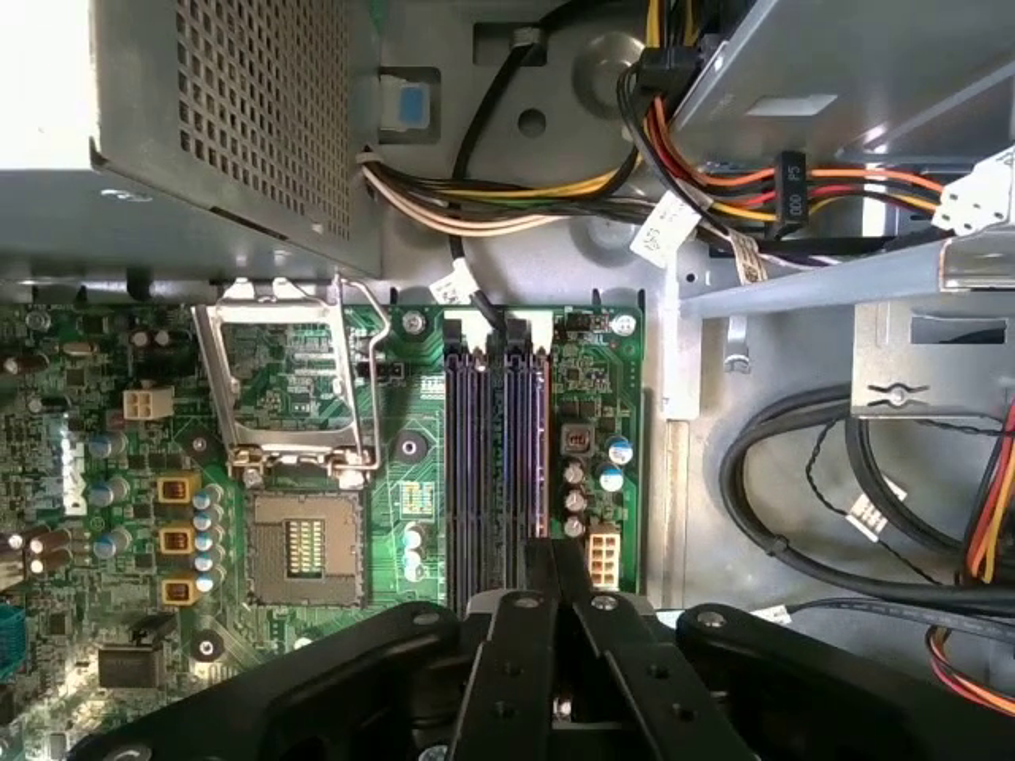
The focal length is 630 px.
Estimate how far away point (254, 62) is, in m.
0.117
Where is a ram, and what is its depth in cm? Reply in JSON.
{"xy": [519, 460], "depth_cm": 21.3}
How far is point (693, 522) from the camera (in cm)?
23.6
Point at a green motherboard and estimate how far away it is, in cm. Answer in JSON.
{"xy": [94, 476], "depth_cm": 22.1}
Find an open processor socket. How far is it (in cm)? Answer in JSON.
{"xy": [303, 547], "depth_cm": 22.3}
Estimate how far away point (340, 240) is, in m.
0.174
